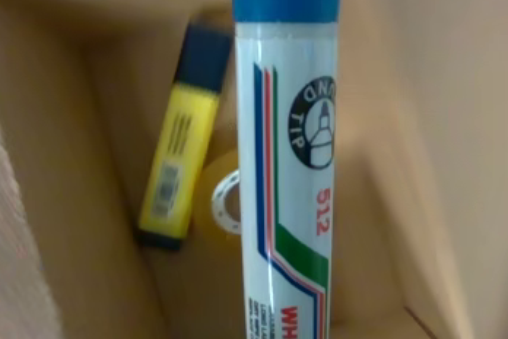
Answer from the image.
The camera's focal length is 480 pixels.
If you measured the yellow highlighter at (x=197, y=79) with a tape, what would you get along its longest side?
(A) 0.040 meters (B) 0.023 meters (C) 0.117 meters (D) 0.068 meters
C
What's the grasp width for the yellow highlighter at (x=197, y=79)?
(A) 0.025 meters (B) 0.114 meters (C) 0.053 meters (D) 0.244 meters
A
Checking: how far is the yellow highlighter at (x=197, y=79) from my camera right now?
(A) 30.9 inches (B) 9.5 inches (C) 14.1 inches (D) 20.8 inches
B
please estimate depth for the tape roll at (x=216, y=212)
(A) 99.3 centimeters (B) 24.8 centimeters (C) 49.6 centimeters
B
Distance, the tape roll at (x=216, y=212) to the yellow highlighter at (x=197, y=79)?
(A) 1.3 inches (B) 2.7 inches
B
